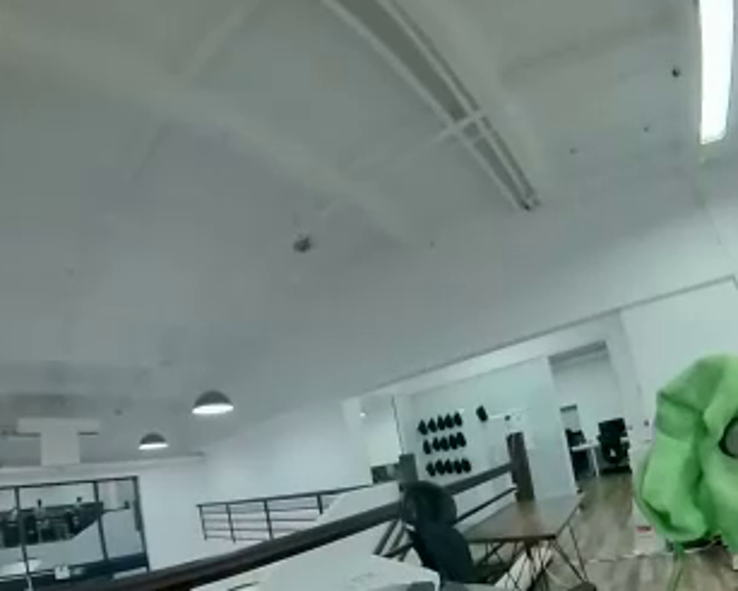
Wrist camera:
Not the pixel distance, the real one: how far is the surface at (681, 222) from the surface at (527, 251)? ~149 cm
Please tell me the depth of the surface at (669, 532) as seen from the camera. ~15 cm
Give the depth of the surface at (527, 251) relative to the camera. ~349 cm
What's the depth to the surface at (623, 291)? ~284 cm
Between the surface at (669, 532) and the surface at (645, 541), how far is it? ~342 cm
